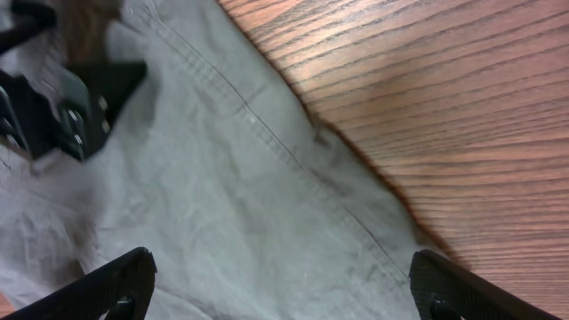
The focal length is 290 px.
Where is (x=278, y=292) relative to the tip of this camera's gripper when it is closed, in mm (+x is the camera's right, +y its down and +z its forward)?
(-3, 100, 194)

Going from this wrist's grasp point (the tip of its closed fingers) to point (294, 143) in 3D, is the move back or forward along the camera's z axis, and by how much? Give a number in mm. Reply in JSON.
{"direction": "forward", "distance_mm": 137}

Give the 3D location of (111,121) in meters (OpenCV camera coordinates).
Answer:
(-0.130, -0.029, 0.219)

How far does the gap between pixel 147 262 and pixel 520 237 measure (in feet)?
0.82

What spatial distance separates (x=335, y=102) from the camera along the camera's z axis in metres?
0.21

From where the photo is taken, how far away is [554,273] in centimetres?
21.1

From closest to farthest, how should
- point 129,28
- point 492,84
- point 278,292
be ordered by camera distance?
1. point 492,84
2. point 129,28
3. point 278,292

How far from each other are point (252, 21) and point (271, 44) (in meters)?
0.02

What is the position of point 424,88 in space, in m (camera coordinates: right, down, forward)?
(0.096, -0.047, 0.192)

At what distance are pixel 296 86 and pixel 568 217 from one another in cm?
20.8

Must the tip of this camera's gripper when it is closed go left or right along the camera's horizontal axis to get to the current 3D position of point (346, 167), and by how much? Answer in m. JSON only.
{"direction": "right", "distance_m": 0.051}

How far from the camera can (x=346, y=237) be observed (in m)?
0.25

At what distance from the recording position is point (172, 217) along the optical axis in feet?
0.97

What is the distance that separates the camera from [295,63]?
21.0 cm

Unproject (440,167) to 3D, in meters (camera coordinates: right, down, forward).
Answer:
(0.115, 0.006, 0.207)

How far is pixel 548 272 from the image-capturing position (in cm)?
21.2

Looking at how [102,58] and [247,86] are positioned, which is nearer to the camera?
[247,86]

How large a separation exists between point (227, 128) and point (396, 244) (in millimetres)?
169

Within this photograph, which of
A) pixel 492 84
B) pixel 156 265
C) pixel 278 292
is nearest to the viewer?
pixel 492 84

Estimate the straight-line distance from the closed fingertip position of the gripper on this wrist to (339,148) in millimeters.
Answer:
142

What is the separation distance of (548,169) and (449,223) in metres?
0.07

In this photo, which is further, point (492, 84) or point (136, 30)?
point (136, 30)

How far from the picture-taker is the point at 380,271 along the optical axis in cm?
24.6

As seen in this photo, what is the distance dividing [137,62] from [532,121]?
0.936 feet

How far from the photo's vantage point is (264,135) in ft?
0.78

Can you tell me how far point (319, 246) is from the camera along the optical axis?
258 mm
